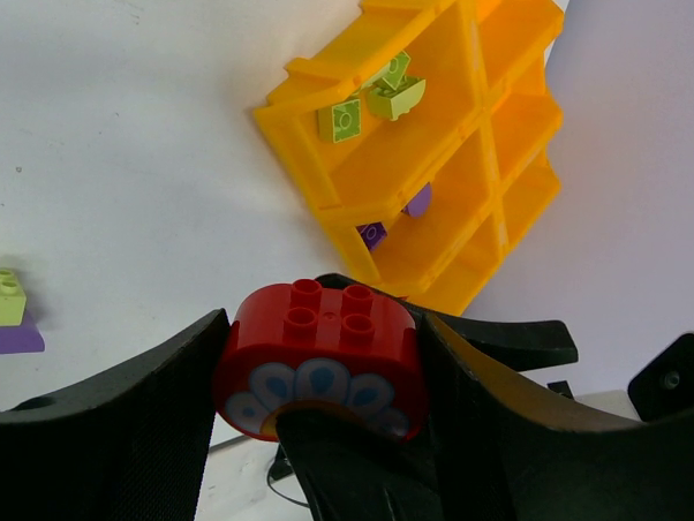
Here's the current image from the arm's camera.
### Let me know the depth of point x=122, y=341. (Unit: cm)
It's about 34.7 cm away.

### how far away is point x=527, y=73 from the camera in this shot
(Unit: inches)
Looks like 21.7 in.

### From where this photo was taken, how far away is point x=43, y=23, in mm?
Depth: 238 mm.

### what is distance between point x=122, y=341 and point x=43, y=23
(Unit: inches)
~8.7 in

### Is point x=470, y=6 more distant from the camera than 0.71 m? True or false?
False

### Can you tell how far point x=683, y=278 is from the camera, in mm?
I'd say 558 mm.

